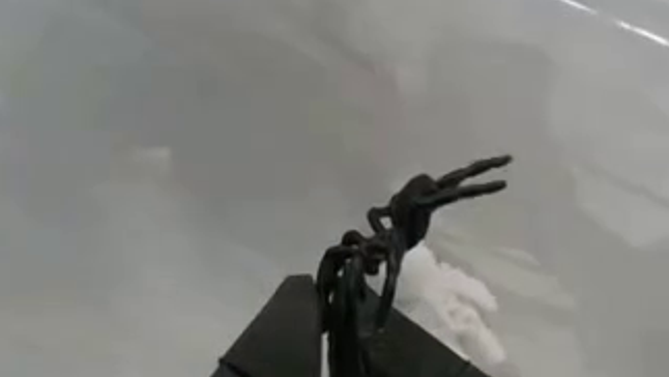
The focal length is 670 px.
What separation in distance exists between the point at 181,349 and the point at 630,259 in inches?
3.74

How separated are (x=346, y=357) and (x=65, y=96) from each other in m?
0.07

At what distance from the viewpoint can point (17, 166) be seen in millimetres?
124

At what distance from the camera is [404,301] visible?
0.14 meters

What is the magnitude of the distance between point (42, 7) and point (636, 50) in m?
0.11

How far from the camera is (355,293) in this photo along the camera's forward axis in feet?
0.33

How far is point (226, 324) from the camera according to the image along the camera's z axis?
13.9 centimetres

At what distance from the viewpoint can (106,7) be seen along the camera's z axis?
118mm

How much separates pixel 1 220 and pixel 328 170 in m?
0.07

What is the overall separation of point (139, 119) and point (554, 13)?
7.9 centimetres

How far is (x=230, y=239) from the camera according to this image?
134 millimetres

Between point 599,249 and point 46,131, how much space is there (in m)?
0.11

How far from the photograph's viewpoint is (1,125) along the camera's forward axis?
0.399 feet

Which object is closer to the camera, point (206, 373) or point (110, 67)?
point (110, 67)

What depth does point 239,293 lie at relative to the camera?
13.7 cm

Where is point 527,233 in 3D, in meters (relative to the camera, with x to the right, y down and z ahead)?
(0.038, 0.009, 0.141)

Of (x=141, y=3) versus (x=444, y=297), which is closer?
(x=141, y=3)

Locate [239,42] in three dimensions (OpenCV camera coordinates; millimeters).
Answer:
(-18, -26, 123)

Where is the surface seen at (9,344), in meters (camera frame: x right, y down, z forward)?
(-0.068, 0.033, 0.135)

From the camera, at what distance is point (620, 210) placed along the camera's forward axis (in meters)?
0.14
